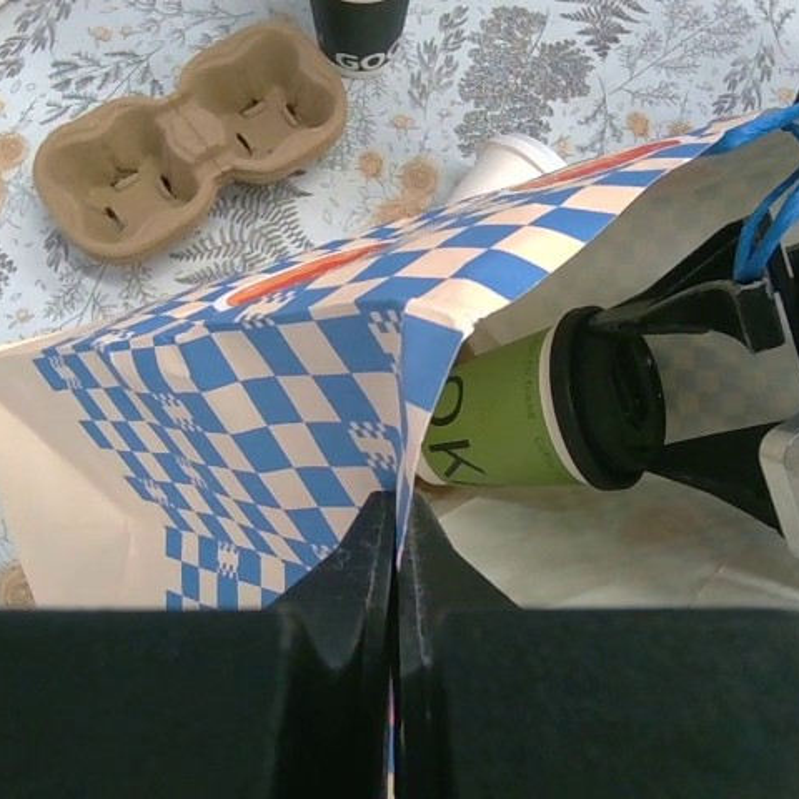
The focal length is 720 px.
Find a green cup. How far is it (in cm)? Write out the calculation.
Location: (546, 415)
Edges: (540, 485), (544, 330)
Apparent span = √((544 − 540)² + (485 − 330)²) = 155 px
Real span ≈ 7.4 cm
Distance from the camera = focal length × real span / apparent span = 720 × 7.4 / 155 = 34.4 cm
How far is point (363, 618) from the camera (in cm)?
8.1
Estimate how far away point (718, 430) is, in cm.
33.5
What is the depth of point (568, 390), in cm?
31.9
